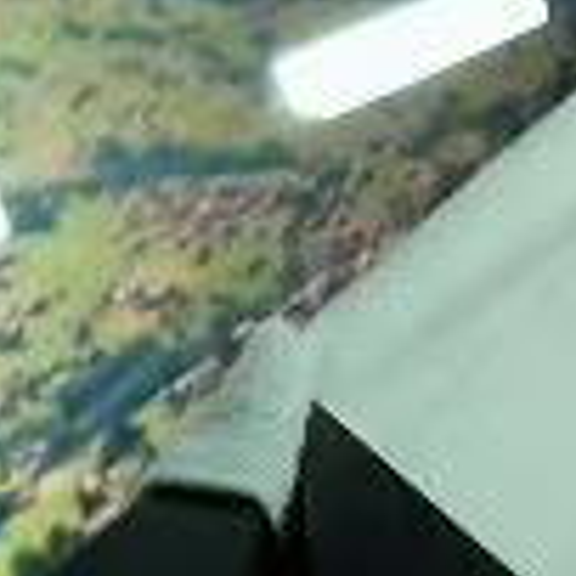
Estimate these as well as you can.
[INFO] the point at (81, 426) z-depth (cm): 54.6
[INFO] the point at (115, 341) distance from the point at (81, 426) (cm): 4.1
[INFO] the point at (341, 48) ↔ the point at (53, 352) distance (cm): 25.3
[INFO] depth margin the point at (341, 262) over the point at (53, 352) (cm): 11.6
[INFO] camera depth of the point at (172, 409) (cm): 57.7
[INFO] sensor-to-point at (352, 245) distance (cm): 67.2
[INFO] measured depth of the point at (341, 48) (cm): 70.9
